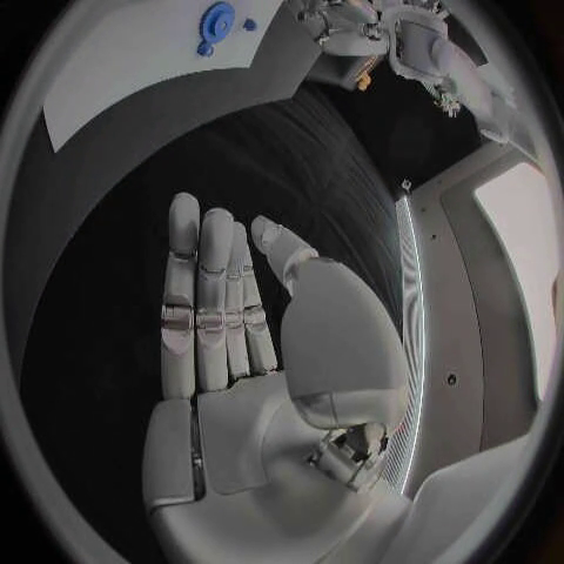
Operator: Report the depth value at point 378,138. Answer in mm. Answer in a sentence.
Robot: From the lens, point 378,138 is about 1659 mm away.
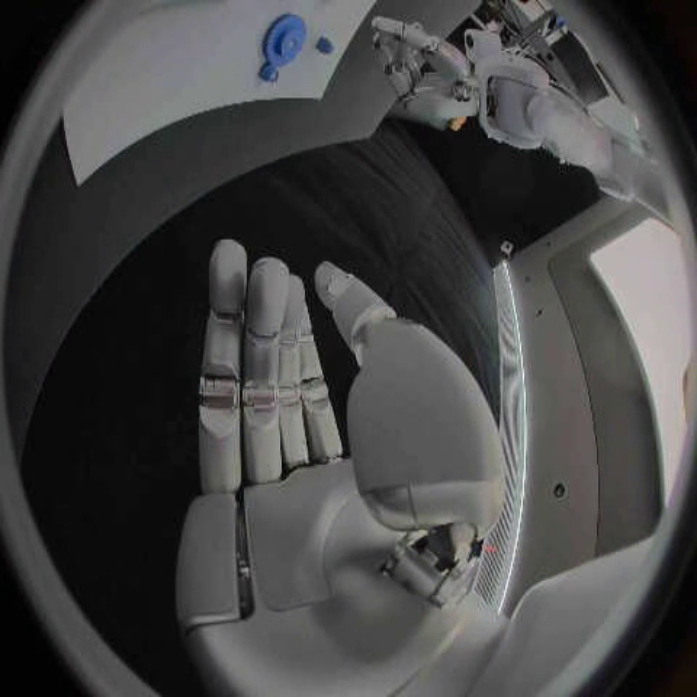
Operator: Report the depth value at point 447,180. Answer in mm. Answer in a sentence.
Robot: From the lens, point 447,180 is about 1820 mm away.
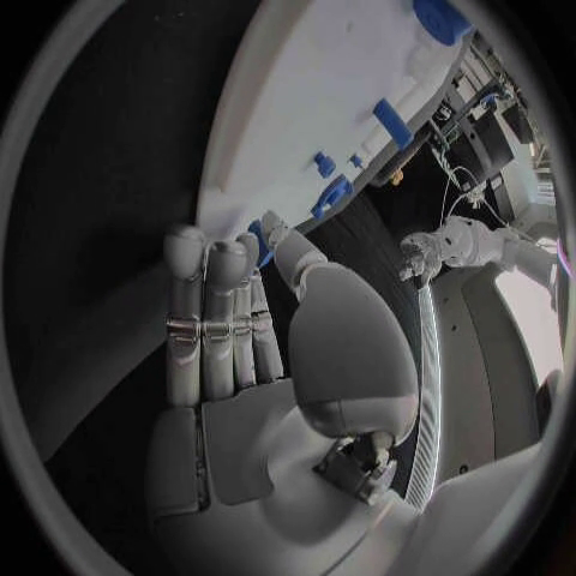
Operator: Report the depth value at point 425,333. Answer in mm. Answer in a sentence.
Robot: From the lens, point 425,333 is about 1758 mm away.
